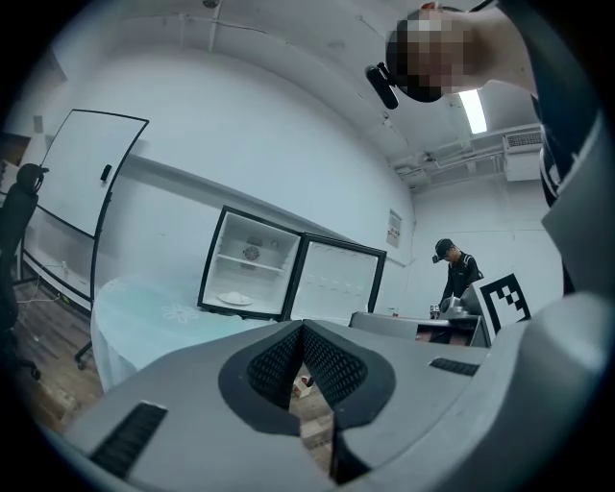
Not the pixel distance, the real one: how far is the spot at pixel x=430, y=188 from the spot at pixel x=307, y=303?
3.16 metres or so.
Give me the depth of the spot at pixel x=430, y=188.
Around 2.23 metres.
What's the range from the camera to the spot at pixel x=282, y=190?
The depth is 1.23 metres.
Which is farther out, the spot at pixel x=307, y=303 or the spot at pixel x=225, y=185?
The spot at pixel x=225, y=185, I'd say.
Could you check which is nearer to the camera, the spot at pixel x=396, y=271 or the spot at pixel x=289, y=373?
The spot at pixel x=289, y=373 is in front.
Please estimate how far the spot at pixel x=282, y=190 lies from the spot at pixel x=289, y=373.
I'd say 1.31 metres.
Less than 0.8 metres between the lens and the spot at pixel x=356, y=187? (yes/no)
no
